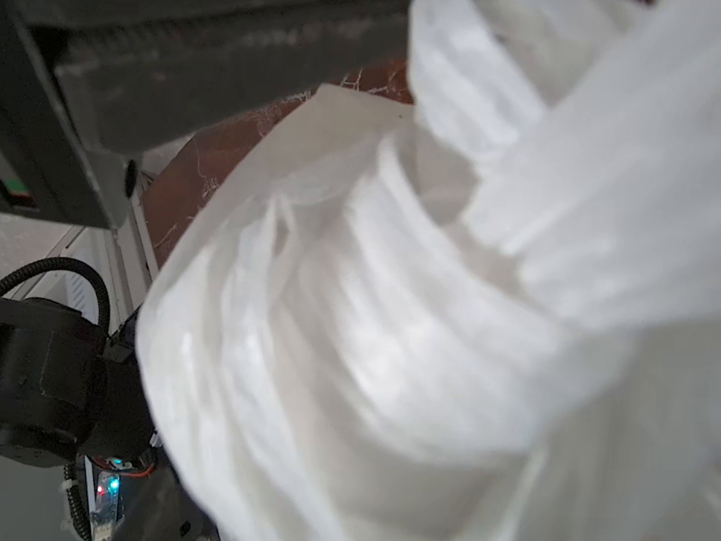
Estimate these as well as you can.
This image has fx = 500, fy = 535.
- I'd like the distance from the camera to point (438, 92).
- 55 mm
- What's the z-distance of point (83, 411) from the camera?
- 300 mm
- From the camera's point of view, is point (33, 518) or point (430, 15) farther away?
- point (33, 518)
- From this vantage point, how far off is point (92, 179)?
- 69 mm
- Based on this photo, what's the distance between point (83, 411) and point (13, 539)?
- 228 mm
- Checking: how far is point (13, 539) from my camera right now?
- 422 mm
